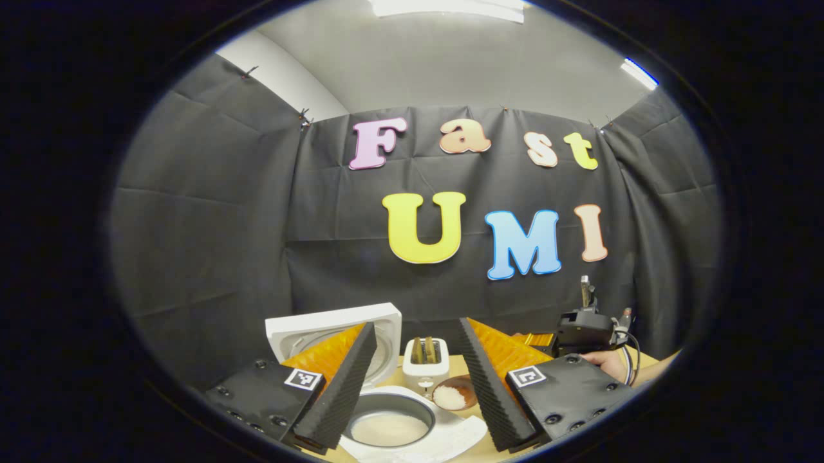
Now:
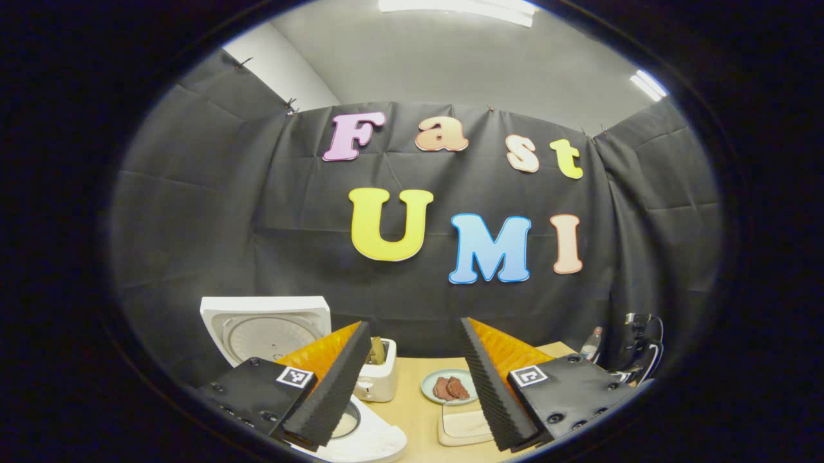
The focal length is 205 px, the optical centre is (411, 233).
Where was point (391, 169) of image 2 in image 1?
[420, 173]
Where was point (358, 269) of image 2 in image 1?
[397, 274]
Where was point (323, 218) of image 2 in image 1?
[358, 227]
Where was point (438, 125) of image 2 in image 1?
[458, 127]
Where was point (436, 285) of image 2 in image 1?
[476, 283]
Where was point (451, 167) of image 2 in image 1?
[478, 168]
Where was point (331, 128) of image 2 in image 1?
[352, 137]
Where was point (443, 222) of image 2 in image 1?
[476, 221]
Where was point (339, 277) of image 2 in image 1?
[379, 283]
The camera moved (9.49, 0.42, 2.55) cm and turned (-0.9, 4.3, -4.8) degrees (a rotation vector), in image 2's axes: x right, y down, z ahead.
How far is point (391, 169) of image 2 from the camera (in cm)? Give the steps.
Same point in image 1: (420, 173)
Lens distortion: too large to triangulate
Estimated depth ≈ 91.1 cm
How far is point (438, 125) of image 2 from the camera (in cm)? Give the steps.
Same point in image 1: (458, 127)
Lens distortion: too large to triangulate
Estimated depth ≈ 94.9 cm
